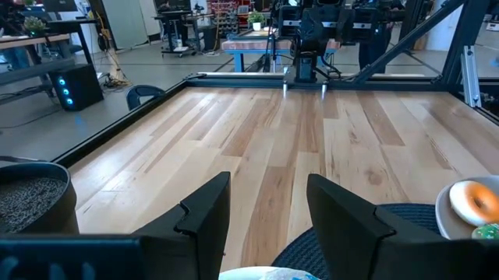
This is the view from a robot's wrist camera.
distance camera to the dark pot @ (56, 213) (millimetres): 190
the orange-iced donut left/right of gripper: right
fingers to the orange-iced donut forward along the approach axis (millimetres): 130
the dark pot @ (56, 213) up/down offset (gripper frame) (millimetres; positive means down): 61
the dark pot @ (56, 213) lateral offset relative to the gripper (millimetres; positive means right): -159
